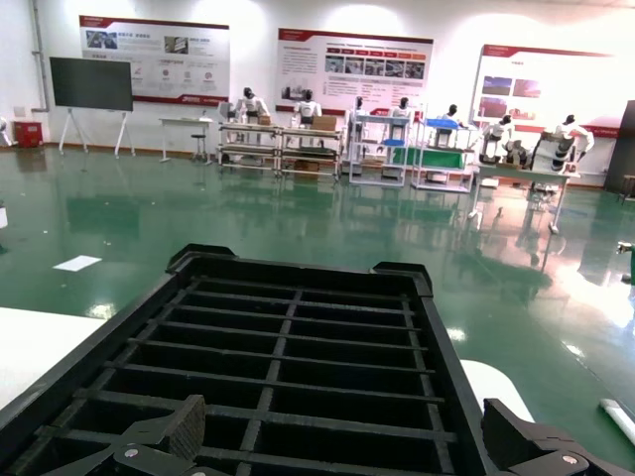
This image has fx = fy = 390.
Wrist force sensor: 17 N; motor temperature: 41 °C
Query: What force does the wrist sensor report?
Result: 17 N
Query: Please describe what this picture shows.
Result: A black container divided into slots stands in front of the gripper in a large room, with several robots, tables and wall posters in the background.
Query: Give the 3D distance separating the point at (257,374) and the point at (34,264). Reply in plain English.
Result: Around 2.81 metres, point to point.
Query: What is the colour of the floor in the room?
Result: Green
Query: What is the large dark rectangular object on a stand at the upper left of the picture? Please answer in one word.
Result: Screen
